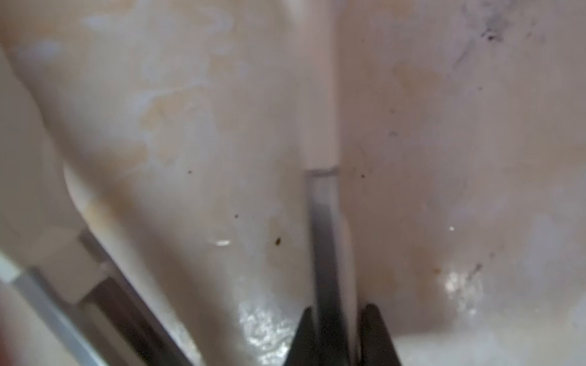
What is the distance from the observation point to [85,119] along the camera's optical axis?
98mm

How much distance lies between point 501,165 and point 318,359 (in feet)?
0.205

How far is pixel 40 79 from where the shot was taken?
0.097 m

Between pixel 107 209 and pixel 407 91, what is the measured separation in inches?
3.45

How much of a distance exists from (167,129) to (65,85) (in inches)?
1.13

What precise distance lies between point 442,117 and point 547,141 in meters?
0.027

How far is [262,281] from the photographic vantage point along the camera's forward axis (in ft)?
0.339

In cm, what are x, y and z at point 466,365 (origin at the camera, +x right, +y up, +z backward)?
(5.1, -4.9, -10.0)

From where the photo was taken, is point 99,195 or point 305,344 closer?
point 305,344

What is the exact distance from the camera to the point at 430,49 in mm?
78

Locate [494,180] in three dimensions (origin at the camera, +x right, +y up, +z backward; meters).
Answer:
(0.053, 0.001, -0.084)

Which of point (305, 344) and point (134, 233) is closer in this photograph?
point (305, 344)

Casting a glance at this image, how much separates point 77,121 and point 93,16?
2.6 cm

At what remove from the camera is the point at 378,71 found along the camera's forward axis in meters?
0.081

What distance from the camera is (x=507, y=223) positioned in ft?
0.284

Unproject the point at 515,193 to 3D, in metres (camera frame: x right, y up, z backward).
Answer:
(0.058, -0.003, -0.084)

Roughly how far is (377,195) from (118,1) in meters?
0.081

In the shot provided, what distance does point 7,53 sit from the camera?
0.315ft

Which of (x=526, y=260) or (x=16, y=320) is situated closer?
(x=526, y=260)

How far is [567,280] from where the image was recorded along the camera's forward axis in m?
0.088

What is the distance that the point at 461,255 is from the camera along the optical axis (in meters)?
0.091
